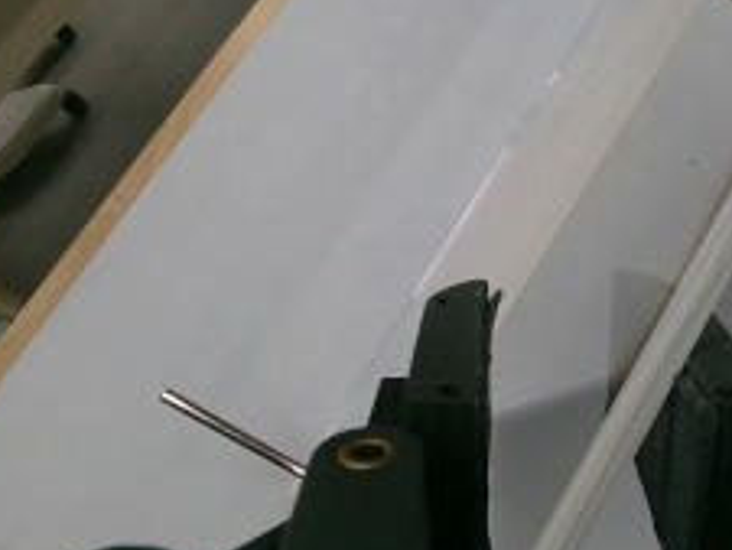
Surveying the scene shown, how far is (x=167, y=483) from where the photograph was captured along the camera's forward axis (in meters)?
0.346

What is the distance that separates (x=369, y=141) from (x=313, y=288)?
0.282 feet

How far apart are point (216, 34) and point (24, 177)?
57.9 centimetres

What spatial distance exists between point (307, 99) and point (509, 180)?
0.155 meters

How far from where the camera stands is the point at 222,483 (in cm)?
32.9

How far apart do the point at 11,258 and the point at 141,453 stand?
1509 millimetres

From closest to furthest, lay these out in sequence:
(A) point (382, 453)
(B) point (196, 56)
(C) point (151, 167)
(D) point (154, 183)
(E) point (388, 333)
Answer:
(A) point (382, 453)
(E) point (388, 333)
(D) point (154, 183)
(C) point (151, 167)
(B) point (196, 56)

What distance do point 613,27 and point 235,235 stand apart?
22.4cm

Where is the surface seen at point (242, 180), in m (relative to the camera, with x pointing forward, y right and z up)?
(0.421, -0.068, 0.053)

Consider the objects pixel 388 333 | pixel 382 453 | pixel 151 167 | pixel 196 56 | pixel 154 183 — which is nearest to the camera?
pixel 382 453

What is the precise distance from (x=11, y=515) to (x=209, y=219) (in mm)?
183

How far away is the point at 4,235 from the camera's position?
177.1cm

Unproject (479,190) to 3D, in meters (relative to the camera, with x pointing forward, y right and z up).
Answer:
(0.327, 0.054, 0.039)

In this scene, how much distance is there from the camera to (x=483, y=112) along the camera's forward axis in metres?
0.349

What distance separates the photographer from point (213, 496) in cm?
32.8

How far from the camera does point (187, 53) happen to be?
174.7cm

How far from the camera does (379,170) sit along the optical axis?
0.368 meters

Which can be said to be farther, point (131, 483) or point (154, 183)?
point (154, 183)

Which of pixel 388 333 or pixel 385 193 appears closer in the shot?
pixel 388 333

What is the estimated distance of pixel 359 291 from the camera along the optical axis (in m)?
0.338

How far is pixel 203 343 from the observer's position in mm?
376

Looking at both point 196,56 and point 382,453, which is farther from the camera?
point 196,56

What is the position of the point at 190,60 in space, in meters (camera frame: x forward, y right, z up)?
(1.727, -0.390, 0.490)
